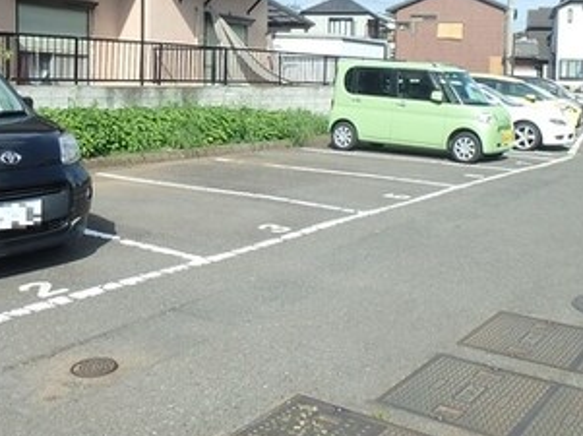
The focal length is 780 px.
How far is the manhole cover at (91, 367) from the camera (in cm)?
397.8
